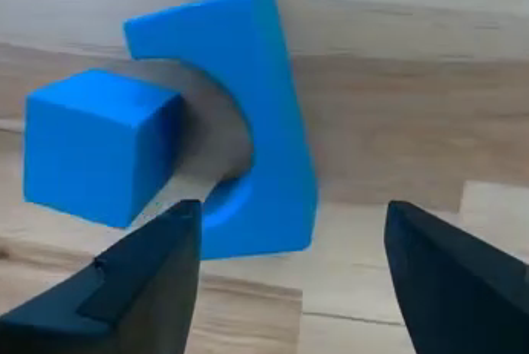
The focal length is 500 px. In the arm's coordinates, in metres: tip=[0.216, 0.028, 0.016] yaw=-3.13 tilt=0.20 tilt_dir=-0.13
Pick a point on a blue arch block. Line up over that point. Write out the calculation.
Blue arch block: pixel (262, 121)
Spot straight below the gripper: (306, 211)
Gap right in the image ≈ -0.011 m
Gap up in the image ≈ 0.021 m
Image right, in the arm's axes = (cos(yaw), sin(yaw)) = (cos(-3.13), sin(-3.13)) = (-1.000, -0.012)
Image up, in the arm's axes = (-sin(yaw), cos(yaw)) = (0.012, -1.000)
Move = gap right · image right + gap up · image up = -0.011 · (-1.000, -0.012) + 0.021 · (0.012, -1.000) = (0.011, -0.021) m
Target = tip + move = (0.216, 0.028) + (0.011, -0.021) = (0.227, 0.007) m
Distance to move = √(0.011² + (-0.021)²) = 0.024 m
Lined up already (within 0.02 m)? 0.024 ≥ 0.02, so no
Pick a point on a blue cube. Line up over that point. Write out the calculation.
Blue cube: pixel (103, 146)
Spot straight below the gripper: (306, 211)
Gap right in the image ≈ -0.050 m
Gap up in the image ≈ 0.014 m
Image right, in the arm's axes = (cos(yaw), sin(yaw)) = (cos(-3.13), sin(-3.13)) = (-1.000, -0.012)
Image up, in the arm's axes = (-sin(yaw), cos(yaw)) = (0.012, -1.000)
Move = gap right · image right + gap up · image up = -0.050 · (-1.000, -0.012) + 0.014 · (0.012, -1.000) = (0.050, -0.013) m
Target = tip + move = (0.216, 0.028) + (0.050, -0.013) = (0.266, 0.015) m
Distance to move = √(0.050² + (-0.013)²) = 0.052 m
Lined up already (within 0.02 m)? 0.052 ≥ 0.02, so no
